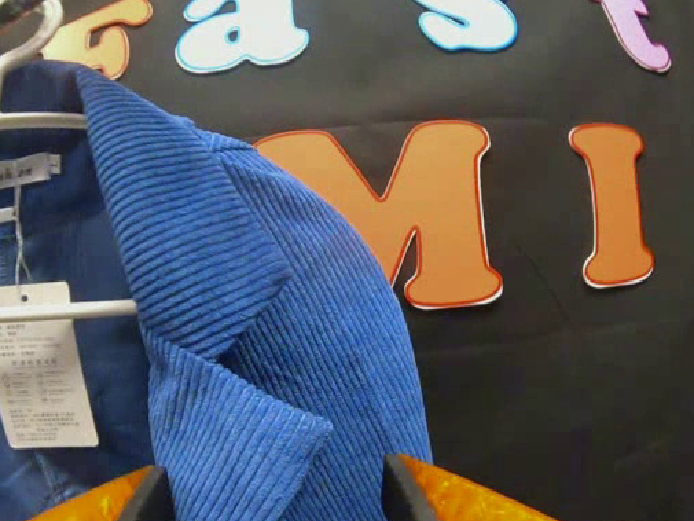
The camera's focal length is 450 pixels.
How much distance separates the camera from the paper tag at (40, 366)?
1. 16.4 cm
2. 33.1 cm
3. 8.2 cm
1
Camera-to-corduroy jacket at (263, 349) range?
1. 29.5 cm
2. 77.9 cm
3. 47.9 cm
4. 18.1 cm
4
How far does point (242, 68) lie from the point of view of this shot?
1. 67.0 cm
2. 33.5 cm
1
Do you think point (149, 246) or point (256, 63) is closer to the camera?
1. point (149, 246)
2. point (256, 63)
1
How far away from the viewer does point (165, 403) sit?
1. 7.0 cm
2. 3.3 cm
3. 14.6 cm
3
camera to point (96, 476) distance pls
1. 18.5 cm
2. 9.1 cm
1
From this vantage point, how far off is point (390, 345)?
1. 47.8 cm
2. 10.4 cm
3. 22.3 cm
3
